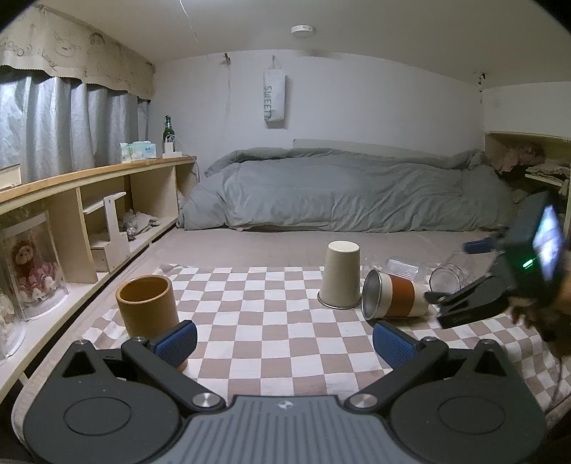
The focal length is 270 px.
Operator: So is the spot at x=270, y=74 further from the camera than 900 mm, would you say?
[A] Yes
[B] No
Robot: [A] Yes
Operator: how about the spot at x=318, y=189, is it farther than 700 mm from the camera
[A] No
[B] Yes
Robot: [B] Yes
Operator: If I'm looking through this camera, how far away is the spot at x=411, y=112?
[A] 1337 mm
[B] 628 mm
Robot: [A] 1337 mm
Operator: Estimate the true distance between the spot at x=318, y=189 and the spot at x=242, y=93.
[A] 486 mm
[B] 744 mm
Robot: [B] 744 mm
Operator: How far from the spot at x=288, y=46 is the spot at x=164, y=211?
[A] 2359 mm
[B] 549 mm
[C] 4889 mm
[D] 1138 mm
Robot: [D] 1138 mm
